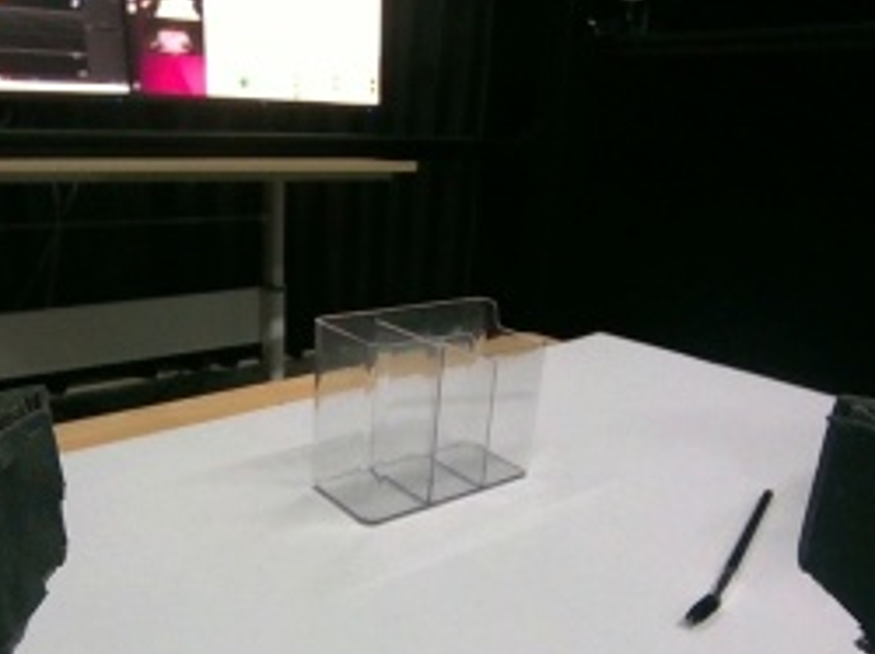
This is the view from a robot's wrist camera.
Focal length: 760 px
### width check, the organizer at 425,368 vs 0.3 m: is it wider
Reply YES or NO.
NO

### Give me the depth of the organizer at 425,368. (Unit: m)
Roughly 0.394 m.

